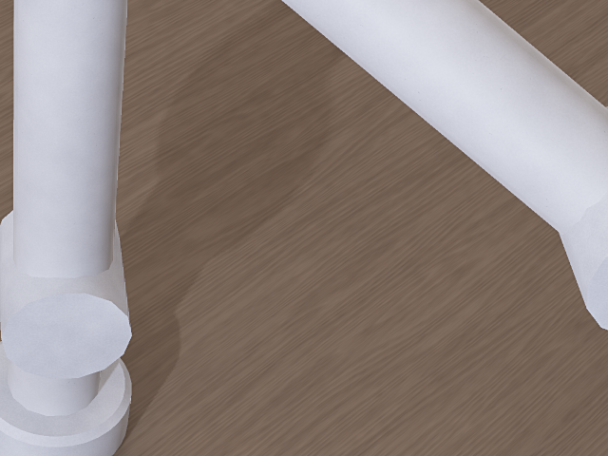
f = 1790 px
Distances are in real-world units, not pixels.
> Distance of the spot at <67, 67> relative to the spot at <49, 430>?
approximately 0.245m
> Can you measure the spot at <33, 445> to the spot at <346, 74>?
approximately 0.429m
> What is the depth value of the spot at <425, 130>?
approximately 1.252m
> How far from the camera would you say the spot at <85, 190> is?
approximately 0.862m
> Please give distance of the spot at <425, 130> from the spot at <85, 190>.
approximately 0.437m
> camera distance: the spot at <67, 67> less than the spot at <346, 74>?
yes
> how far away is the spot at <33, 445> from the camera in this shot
approximately 0.964m
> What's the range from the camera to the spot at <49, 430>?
approximately 0.968m
